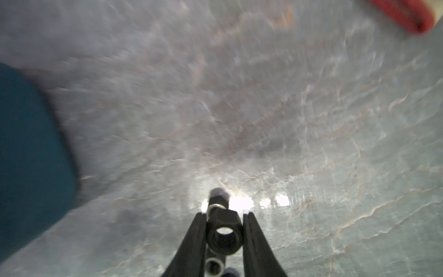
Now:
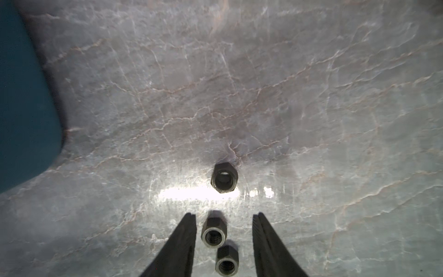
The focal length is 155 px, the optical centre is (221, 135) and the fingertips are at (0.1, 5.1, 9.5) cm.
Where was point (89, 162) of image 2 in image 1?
[100, 204]
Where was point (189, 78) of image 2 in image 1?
[177, 125]
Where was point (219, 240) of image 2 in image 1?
[218, 269]
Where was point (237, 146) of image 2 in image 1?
[227, 180]
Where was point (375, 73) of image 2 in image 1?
[348, 101]
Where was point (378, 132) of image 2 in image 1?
[361, 155]
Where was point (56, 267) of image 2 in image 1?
out of view
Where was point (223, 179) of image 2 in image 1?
[217, 211]
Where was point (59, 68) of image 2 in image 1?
[71, 128]
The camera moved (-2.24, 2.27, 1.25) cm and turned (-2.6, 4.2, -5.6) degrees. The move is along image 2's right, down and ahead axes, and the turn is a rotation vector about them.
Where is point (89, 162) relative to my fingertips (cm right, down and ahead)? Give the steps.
Match in image 1: (100, 204)
Lens distortion: small, but non-square pixels can throw off triangulation
Depth ~ 13.4 cm
Right of the camera ~ -11.5 cm
Down from the camera ~ 2.2 cm
Offset = (right, down, depth) - fingertips = (-11.5, 2.2, 13.4) - (0.1, 5.1, 9.5) = (-11.6, -2.9, 3.9) cm
Between the fingers? no
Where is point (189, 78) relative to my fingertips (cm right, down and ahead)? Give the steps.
Match in image 1: (177, 125)
Lens distortion: small, but non-square pixels can throw off triangulation
Depth ~ 12.0 cm
Right of the camera ~ -2.5 cm
Down from the camera ~ -4.1 cm
Offset = (right, down, depth) - fingertips = (-2.5, -4.1, 12.0) - (0.1, 5.1, 9.5) = (-2.6, -9.2, 2.5) cm
Between the fingers? no
